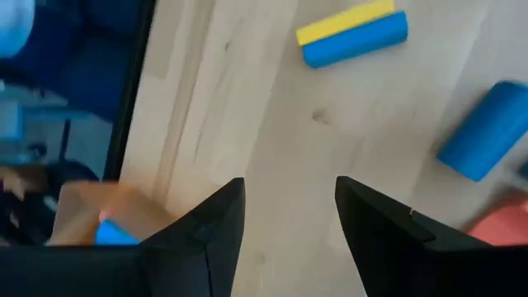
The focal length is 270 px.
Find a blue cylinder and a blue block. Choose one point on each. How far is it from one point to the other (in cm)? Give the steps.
Blue cylinder: at (493, 127), depth ~ 16.0 cm
Blue block: at (382, 33), depth ~ 18.9 cm
Offset in the image plane ~ 8.9 cm
Depth offset = 18.9 - 16.0 = 2.9 cm
Total distance = sqrt(offset in the image plane**2 + depth offset**2) = sqrt(8.9**2 + 2.9**2) = 9.4 cm
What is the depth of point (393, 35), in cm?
18.6
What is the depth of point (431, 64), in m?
0.196
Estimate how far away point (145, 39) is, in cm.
33.4
